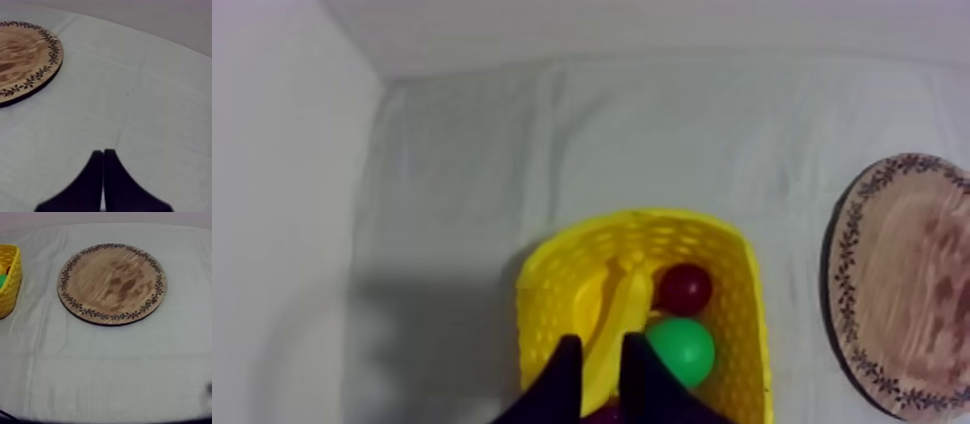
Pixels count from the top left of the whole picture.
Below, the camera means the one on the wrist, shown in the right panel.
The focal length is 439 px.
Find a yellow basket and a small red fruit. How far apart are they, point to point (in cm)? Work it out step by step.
Yellow basket: at (551, 282), depth ≈ 36.7 cm
Small red fruit: at (685, 290), depth ≈ 37.6 cm
Gap across the image ≈ 11.7 cm
Depth gap = 37.6 - 36.7 = 0.9 cm
Total distance = √(gap across the image² + depth gap²) = √(11.7² + 0.9²) = 11.7 cm
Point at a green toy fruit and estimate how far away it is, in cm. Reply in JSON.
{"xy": [682, 350], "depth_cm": 34.1}
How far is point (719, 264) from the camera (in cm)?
36.1
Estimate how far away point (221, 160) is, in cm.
26.7
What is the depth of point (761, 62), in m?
0.480
